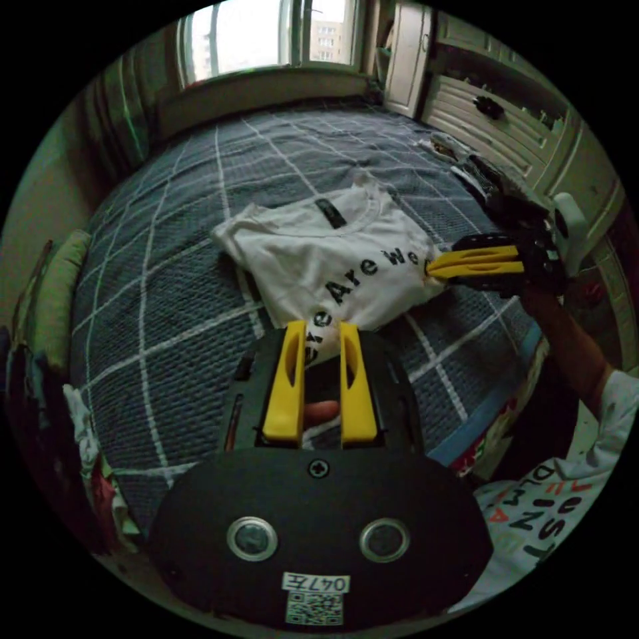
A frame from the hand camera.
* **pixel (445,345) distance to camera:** 22.8 cm
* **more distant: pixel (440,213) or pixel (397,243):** Pixel (440,213)
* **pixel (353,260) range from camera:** 21.1 cm
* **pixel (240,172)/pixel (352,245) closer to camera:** Pixel (352,245)
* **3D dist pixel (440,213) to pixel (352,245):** 34.4 cm
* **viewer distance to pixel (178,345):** 20.5 cm
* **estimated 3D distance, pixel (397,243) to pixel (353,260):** 7.9 cm
